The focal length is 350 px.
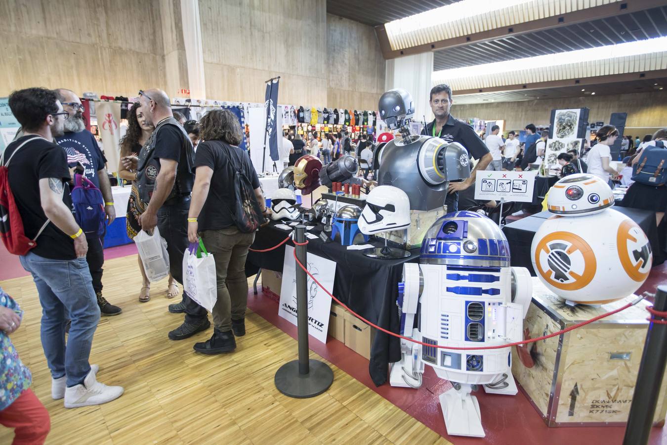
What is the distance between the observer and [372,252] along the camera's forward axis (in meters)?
2.22

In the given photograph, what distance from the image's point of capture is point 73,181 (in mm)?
2547

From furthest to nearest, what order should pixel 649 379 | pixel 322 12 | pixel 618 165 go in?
pixel 322 12 > pixel 618 165 > pixel 649 379

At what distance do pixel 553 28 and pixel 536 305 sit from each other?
37.2ft

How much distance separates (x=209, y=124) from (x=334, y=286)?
4.50ft

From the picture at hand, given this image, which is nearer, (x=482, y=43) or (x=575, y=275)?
(x=575, y=275)

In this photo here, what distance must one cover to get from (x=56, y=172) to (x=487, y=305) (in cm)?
211

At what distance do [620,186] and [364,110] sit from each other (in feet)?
27.9

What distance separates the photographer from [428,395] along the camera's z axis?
2104 mm

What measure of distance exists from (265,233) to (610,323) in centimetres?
241

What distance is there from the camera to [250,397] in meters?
2.11

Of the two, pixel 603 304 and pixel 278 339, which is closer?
pixel 603 304

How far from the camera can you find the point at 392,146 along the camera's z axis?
2.33 meters

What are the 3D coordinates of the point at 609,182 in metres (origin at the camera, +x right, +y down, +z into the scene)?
(4.26, -0.62, 5.41)

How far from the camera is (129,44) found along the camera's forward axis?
8.01 meters

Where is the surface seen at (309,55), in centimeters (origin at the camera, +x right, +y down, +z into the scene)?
(-72, -491, 1032)

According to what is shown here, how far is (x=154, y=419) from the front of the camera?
1945 millimetres

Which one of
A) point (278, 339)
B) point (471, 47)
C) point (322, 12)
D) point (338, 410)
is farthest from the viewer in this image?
point (471, 47)

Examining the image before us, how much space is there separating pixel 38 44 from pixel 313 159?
7.45 m

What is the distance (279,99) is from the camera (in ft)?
32.8

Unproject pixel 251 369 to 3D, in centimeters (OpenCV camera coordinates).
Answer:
(-55, 100, 238)

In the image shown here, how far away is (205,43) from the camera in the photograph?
824 cm

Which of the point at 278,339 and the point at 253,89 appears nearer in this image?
the point at 278,339
